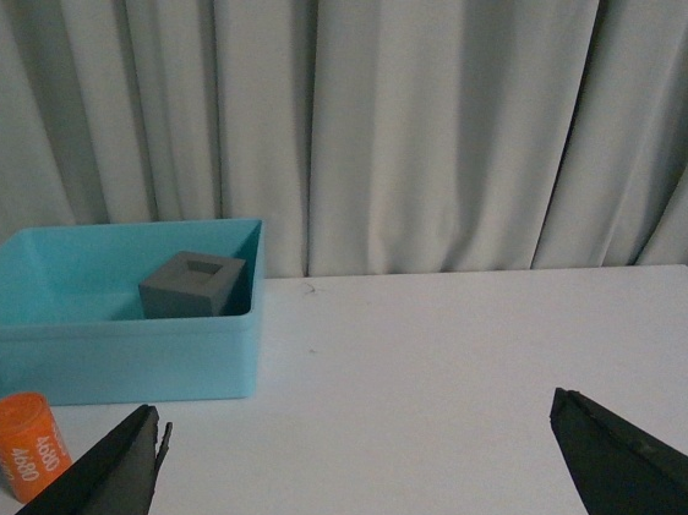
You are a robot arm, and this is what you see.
What translation, sideways and vertical only, points the jaws at the orange cylinder at (20, 431)?
A. left by 21.0 centimetres, down by 18.9 centimetres
B. left by 21.0 centimetres, up by 18.9 centimetres
C. right by 21.0 centimetres, up by 18.9 centimetres
D. right by 21.0 centimetres, down by 18.9 centimetres
A. left by 21.0 centimetres, down by 18.9 centimetres
Along the direction of approach, how far does the orange cylinder at (20, 431) lie ahead of the tips?
A. 33.2 centimetres
B. 18.0 centimetres
B. 18.0 centimetres
